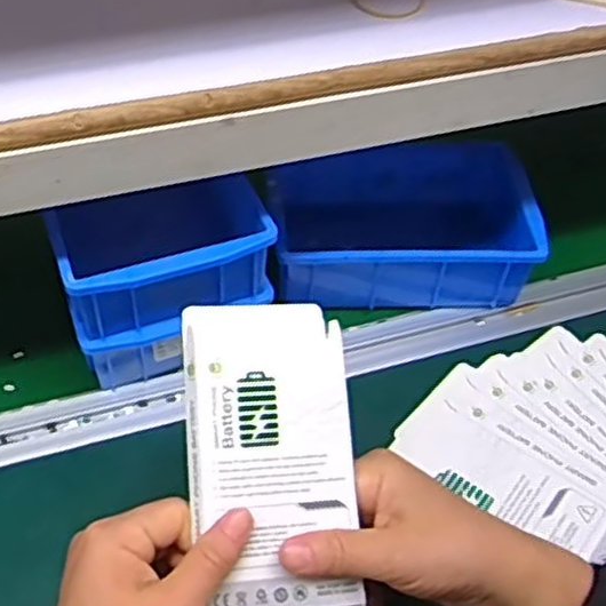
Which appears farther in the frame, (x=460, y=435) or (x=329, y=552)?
(x=460, y=435)

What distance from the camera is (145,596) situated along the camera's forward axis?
0.350 m

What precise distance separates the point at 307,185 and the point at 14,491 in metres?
0.330

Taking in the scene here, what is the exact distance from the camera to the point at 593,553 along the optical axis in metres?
0.482

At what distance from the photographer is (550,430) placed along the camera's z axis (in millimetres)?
528

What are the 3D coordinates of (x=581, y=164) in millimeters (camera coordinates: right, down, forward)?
(386, -193, 1128)

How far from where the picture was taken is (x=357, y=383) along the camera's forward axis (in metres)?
0.558

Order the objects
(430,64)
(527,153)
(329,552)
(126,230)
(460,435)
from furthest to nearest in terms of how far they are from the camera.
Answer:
1. (527,153)
2. (126,230)
3. (460,435)
4. (430,64)
5. (329,552)

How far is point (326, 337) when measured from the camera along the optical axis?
1.387ft

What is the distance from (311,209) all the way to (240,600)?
365 millimetres

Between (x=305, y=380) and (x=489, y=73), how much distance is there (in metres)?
0.205

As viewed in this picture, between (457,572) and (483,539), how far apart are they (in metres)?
0.021

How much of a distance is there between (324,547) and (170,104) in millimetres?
230

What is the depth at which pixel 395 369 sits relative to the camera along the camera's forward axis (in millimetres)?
564

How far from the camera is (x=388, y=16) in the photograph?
18.37 inches

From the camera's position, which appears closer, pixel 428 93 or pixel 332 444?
pixel 332 444

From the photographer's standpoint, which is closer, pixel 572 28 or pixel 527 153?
pixel 572 28

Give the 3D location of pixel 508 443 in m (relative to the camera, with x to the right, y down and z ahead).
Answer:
(0.133, 0.091, 0.524)

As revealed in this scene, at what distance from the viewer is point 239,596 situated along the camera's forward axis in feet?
1.247

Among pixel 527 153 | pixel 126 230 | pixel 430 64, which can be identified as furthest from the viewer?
pixel 527 153

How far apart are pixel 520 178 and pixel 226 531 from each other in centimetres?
39.3

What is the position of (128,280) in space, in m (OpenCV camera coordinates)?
(-0.103, -0.013, 0.471)

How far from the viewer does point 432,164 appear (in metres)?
0.659
